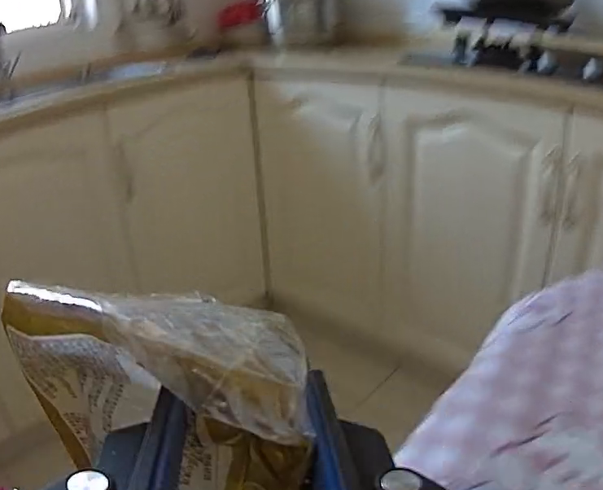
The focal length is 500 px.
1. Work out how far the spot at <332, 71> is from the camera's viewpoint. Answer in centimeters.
110.9
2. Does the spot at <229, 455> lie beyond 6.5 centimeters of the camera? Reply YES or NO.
YES.
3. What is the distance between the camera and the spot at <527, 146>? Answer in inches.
34.3
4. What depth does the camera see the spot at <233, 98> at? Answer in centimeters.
126.8
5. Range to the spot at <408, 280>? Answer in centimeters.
119.8
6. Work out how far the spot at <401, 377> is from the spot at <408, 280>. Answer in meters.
0.288
